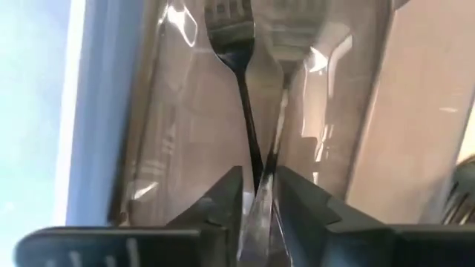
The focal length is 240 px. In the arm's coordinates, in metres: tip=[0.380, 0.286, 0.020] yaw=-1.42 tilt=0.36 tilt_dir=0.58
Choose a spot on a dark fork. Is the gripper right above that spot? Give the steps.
Dark fork: at (228, 13)
Spot straight below the gripper: (263, 171)
Offset right in the image ≈ -0.016 m
Offset up in the image ≈ 0.077 m
Image right, in the arm's axes = (cos(yaw), sin(yaw)) = (cos(-1.42), sin(-1.42)) = (0.150, -0.989)
Image up, in the arm's axes = (-sin(yaw), cos(yaw)) = (0.989, 0.150)
Move = offset right × image right + offset up × image up = -0.016 × (0.150, -0.989) + 0.077 × (0.989, 0.150) = (0.074, 0.027) m
Target = tip + move = (0.380, 0.286) + (0.074, 0.027) = (0.454, 0.313) m
Distance to move = √(0.074² + 0.027²) = 0.079 m
Lined up (within 0.02 m)? 0.079 ≥ 0.02, so no
